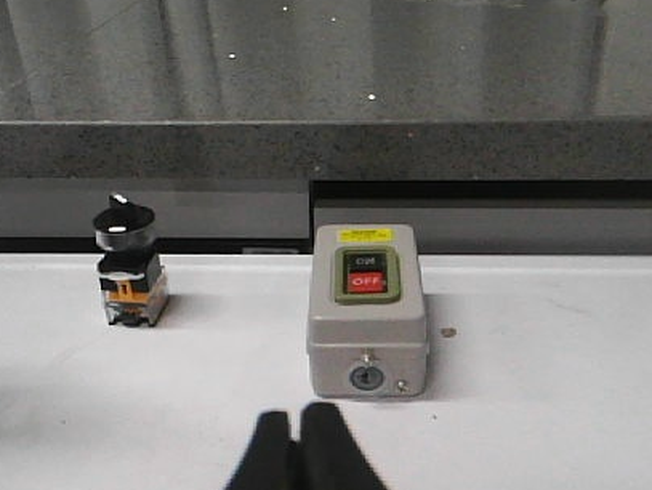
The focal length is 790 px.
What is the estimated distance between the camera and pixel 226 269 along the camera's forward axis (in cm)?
51.3

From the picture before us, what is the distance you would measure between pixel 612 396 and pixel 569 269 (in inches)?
4.94

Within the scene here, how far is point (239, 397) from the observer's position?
39.7 cm

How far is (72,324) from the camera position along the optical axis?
45.9 centimetres

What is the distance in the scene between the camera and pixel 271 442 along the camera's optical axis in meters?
0.10

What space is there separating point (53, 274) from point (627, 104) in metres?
0.38

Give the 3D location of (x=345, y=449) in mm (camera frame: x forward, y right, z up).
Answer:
(98, 2, -25)

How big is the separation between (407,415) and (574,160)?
195 millimetres

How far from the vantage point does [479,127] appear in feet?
1.54

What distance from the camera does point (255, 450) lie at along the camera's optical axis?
3.81 inches

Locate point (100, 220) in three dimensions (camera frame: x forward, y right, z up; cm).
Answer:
(43.7, -12.6, 1.4)

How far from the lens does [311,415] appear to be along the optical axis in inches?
4.21

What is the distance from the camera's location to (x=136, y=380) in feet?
1.35

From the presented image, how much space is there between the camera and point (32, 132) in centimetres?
49.0

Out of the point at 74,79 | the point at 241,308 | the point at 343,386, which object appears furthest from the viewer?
the point at 74,79

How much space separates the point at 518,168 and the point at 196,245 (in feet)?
0.71

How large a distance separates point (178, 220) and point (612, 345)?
0.28m

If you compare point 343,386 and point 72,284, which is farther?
point 72,284

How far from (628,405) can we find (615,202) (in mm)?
161

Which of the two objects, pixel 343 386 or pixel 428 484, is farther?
pixel 343 386

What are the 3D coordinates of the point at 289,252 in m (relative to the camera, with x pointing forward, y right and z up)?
(0.532, -0.025, -0.005)

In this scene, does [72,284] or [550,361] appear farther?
[72,284]

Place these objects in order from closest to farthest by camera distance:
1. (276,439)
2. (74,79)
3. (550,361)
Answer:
(276,439) → (550,361) → (74,79)
